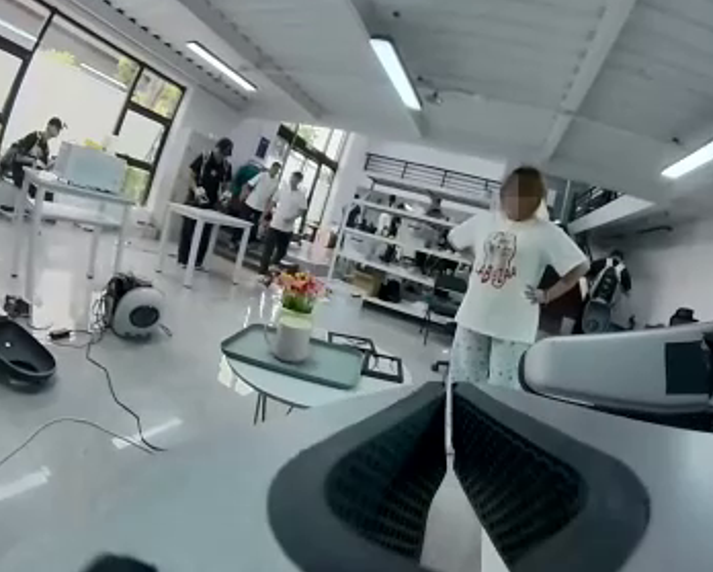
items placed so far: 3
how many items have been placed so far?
3 items
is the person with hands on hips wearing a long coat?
no, a t-shirt
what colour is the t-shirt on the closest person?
it's white with a red print on the front.
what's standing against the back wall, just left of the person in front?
a shelving unit
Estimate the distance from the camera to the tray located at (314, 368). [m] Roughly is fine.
I'd estimate 0.8 metres.
